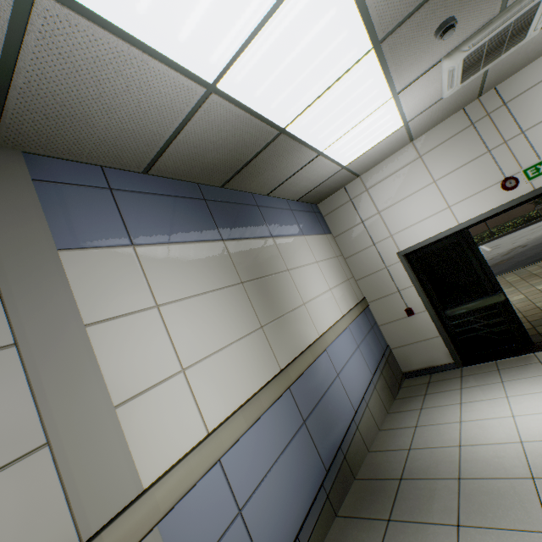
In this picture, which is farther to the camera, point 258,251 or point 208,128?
point 258,251

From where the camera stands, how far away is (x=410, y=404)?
13.4 ft

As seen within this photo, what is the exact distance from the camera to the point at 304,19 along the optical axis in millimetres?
1719

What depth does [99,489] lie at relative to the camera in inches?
51.9

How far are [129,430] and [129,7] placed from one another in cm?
217

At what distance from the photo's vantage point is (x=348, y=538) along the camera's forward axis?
7.02 feet

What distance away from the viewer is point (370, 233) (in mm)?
5277

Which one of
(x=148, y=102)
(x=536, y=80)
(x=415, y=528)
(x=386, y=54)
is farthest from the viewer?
(x=536, y=80)

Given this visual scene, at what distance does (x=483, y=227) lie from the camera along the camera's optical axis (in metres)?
28.9

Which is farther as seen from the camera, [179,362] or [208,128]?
[208,128]

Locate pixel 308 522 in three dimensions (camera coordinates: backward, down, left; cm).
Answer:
(-217, 201, -30)

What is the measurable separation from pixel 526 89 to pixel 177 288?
215 inches

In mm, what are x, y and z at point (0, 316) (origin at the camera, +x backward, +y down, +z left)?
(-1339, 224, 1337)

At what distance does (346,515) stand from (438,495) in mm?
784

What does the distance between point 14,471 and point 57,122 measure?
1.84m

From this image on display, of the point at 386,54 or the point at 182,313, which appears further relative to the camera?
the point at 386,54

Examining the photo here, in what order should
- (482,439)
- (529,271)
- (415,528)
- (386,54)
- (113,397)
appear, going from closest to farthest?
(113,397), (415,528), (386,54), (482,439), (529,271)

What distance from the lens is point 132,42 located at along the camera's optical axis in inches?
56.4

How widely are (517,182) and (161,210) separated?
496 centimetres

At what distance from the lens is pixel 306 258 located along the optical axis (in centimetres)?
425

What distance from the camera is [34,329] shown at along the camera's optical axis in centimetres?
139

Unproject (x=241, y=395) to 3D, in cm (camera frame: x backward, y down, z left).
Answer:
(-222, 102, 24)

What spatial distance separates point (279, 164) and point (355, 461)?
3520 millimetres
